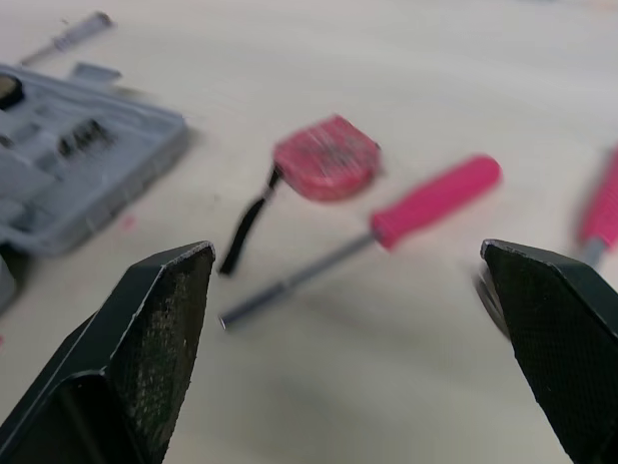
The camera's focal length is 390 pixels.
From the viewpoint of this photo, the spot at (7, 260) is 193 mm away.
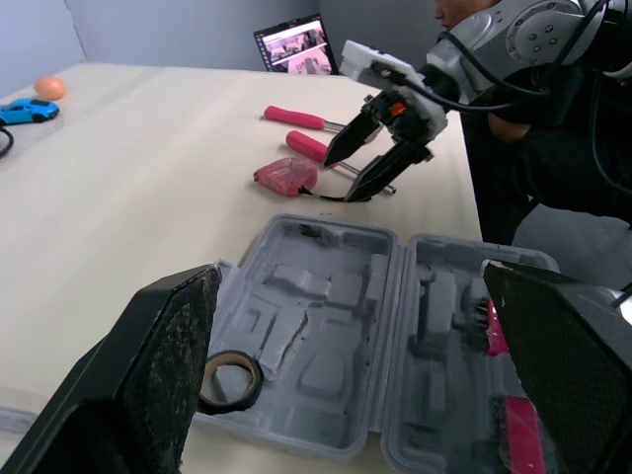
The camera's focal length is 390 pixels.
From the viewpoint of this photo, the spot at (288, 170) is 432 mm away.
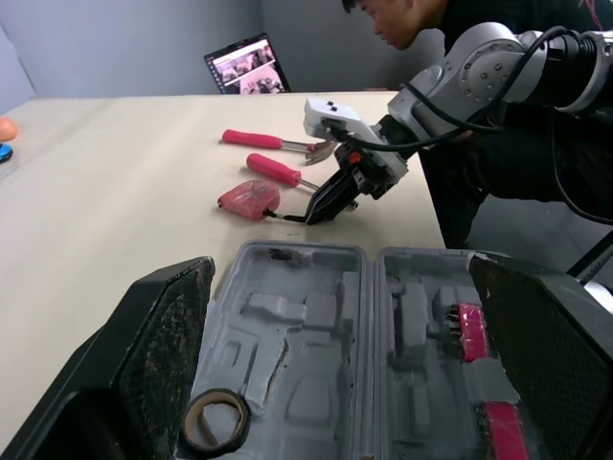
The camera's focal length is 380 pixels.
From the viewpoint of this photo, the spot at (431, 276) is 317 mm away.
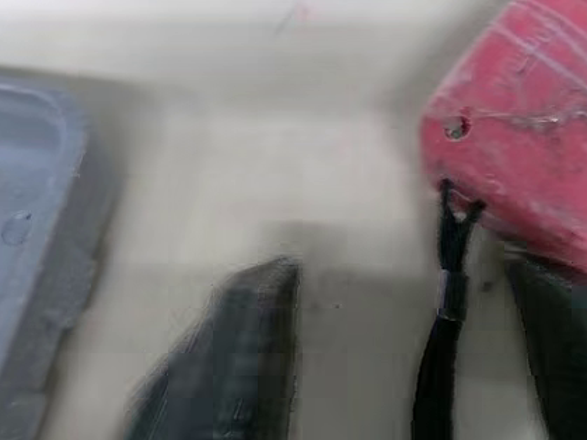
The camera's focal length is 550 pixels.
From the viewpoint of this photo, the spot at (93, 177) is 105 mm away.
